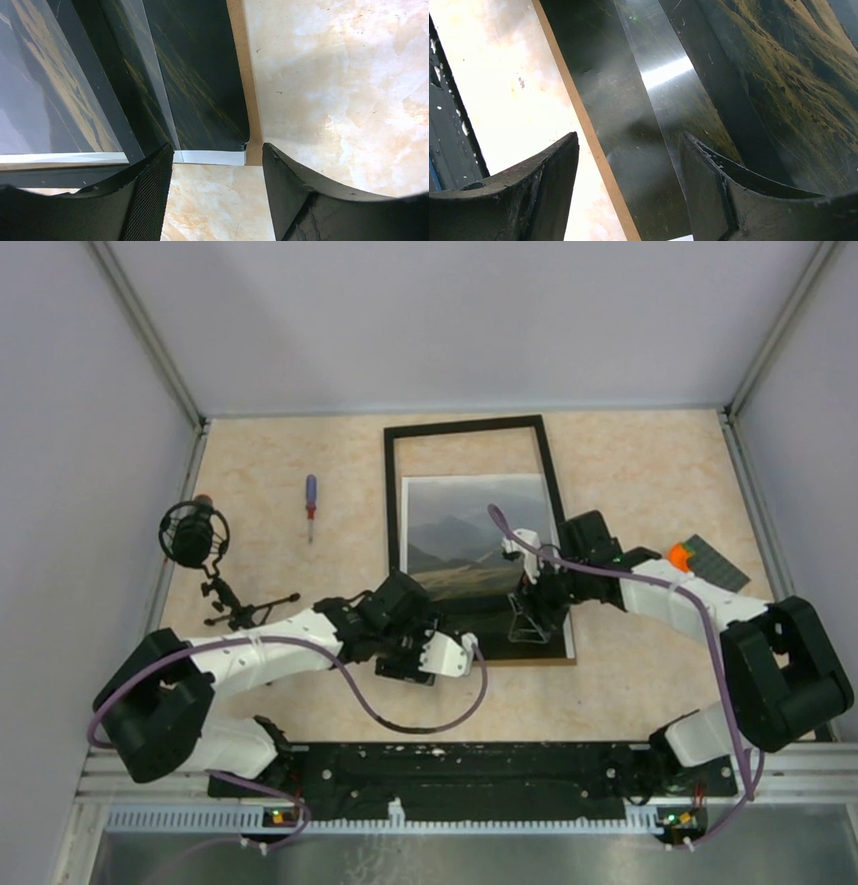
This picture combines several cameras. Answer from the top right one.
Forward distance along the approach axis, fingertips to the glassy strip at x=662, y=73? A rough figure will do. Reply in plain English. To be level with the glassy strip at x=662, y=73, the gripper must still advance 4 centimetres.
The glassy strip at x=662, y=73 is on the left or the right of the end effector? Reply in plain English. With respect to the fingers, the glassy strip at x=662, y=73 is located on the right.
